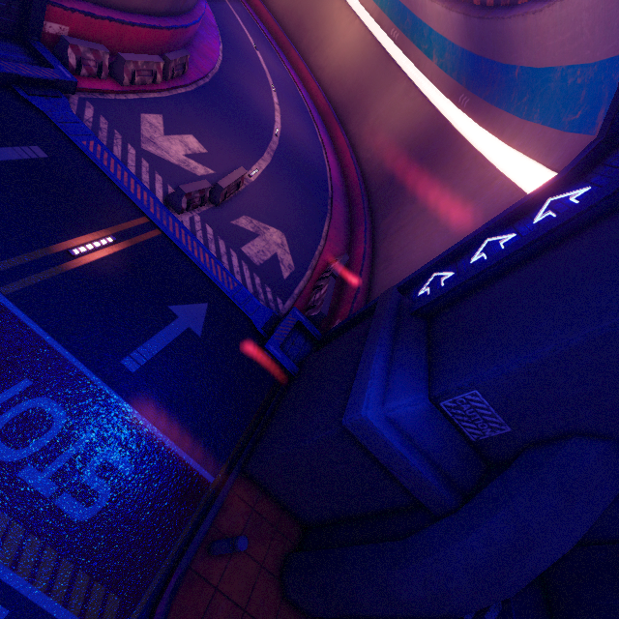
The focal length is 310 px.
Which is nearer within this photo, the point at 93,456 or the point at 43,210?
the point at 93,456

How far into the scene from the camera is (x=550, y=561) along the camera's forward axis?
4188mm

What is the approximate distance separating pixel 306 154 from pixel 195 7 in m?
10.1

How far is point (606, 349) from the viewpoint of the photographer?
3.64 metres

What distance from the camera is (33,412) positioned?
5.23 metres

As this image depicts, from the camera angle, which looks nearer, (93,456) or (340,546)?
(93,456)

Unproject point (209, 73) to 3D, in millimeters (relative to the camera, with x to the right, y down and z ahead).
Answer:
(-5827, -13709, 18016)

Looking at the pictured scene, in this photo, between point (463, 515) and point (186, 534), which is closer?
point (463, 515)

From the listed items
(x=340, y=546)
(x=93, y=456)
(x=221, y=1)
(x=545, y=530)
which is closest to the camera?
(x=545, y=530)

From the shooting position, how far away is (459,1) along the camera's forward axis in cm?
1728

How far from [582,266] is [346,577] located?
6233mm

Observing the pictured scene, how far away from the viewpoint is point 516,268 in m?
5.80

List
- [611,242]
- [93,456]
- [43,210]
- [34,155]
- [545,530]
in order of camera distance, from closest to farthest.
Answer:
1. [545,530]
2. [611,242]
3. [93,456]
4. [43,210]
5. [34,155]

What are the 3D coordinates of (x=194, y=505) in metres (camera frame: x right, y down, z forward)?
(-2.27, 3.87, 6.12)

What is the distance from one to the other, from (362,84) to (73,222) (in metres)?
30.1

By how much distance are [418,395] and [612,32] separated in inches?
363

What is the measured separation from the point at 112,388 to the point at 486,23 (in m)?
20.5

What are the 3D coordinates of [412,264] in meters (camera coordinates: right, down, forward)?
(4.02, -1.75, 12.07)

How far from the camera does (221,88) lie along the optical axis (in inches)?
715

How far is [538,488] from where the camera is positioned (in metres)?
4.20

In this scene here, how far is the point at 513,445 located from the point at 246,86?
25076mm

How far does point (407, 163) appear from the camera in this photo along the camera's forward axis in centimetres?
1988

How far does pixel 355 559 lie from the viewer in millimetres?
5324
